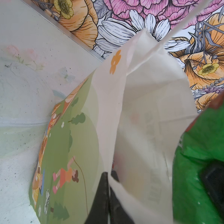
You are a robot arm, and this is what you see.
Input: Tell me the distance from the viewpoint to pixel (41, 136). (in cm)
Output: Roughly 27.9 centimeters.
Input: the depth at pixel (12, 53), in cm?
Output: Roughly 27.8 centimeters.
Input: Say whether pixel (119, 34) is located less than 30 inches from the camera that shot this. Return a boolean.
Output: True
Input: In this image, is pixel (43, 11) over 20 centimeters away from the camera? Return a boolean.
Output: True
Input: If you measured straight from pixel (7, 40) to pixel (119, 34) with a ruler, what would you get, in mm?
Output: Roughly 308 millimeters.
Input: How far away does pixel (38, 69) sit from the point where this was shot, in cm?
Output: Roughly 30.8 centimeters.
